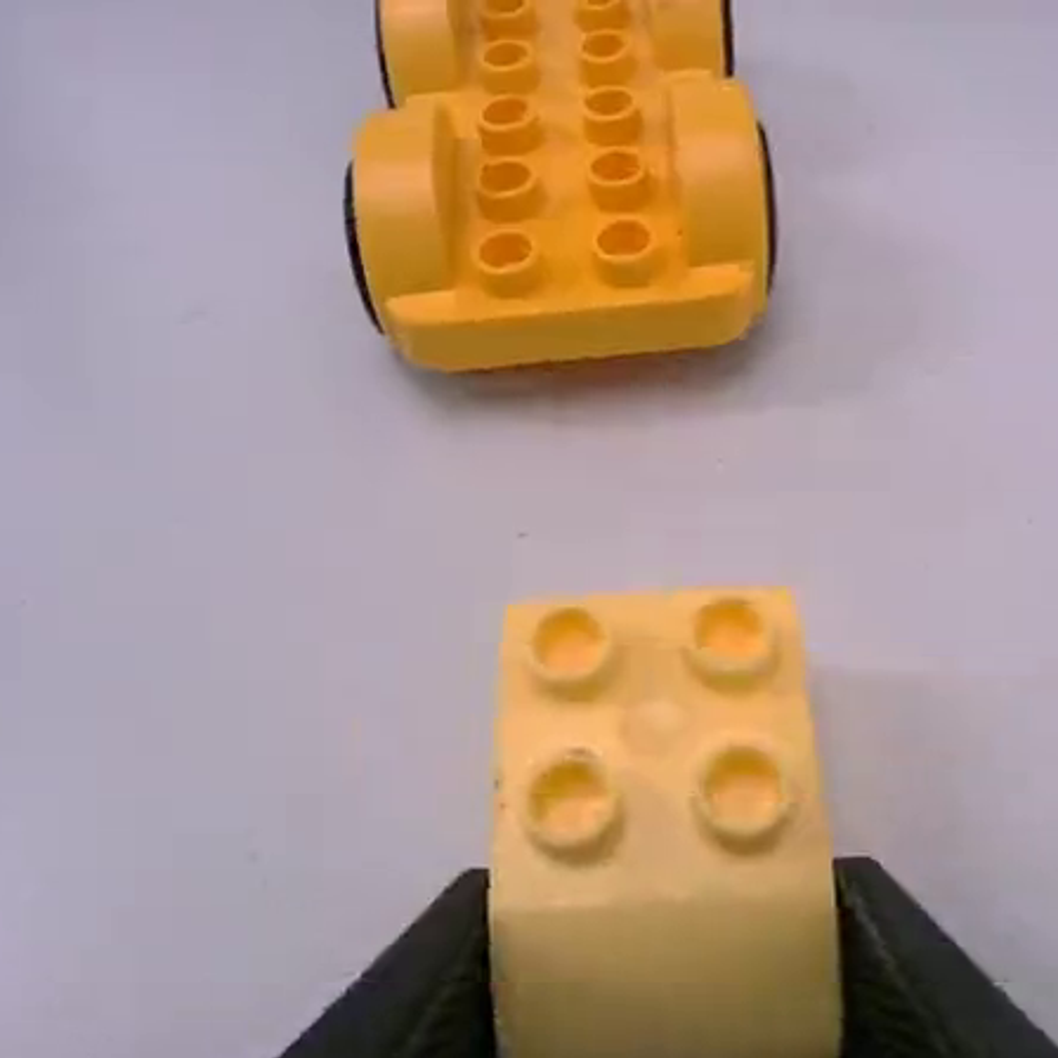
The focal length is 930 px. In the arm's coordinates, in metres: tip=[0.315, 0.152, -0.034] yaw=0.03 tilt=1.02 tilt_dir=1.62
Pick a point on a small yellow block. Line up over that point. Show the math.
Small yellow block: at (667, 983)
Where the gripper would land: (673, 917)
Offset right in the image ≈ 0.001 m
Offset up in the image ≈ -0.008 m
Image right, in the arm's axes = (cos(yaw), sin(yaw)) = (cos(0.03), sin(0.03)) = (1.000, 0.030)
Image up, in the arm's axes = (-sin(yaw), cos(yaw)) = (-0.030, 1.000)
Move = offset right × image right + offset up × image up = 0.001 × (1.000, 0.030) + (-0.008) × (-0.030, 1.000) = (0.001, -0.008) m
Target = tip + move = (0.315, 0.152) + (0.001, -0.008) = (0.316, 0.144) m
Length of the move = √(0.001² + (-0.008)²) = 0.008 m
Lined up to begin with (within 0.02 m)? 0.008 < 0.02, so yes
